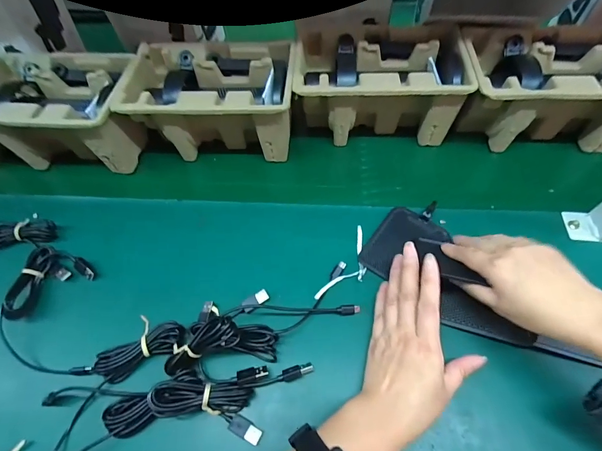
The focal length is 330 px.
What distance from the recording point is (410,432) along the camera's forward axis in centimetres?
26.8

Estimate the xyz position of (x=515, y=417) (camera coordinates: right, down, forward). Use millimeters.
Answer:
(205, 184, 319)

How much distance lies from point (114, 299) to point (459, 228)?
435 mm

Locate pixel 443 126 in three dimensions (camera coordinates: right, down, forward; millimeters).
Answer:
(196, -137, 461)

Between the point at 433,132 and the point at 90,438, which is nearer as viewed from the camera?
the point at 90,438

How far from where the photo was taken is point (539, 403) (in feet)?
1.08

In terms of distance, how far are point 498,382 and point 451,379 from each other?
0.250 feet

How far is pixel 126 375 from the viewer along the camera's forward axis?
33.9 centimetres

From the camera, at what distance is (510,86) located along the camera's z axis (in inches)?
15.74

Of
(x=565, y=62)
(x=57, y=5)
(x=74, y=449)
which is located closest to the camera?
(x=74, y=449)

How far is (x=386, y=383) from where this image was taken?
0.951 feet

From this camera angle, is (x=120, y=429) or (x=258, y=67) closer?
(x=120, y=429)

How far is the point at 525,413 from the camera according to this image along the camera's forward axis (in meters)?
0.32

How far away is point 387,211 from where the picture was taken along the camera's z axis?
0.43 m

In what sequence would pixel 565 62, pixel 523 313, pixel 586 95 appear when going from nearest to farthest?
pixel 523 313 → pixel 586 95 → pixel 565 62

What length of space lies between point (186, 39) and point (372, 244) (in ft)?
1.55

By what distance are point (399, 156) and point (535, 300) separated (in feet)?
0.93

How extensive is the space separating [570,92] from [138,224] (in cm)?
54.8

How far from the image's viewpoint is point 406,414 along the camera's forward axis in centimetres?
27.1

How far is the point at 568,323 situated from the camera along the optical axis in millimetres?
261

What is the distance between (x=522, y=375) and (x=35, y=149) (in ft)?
2.26

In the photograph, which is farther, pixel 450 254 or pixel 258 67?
pixel 258 67

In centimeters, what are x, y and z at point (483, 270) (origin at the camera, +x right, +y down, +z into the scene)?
(16.8, 4.2, 30.8)
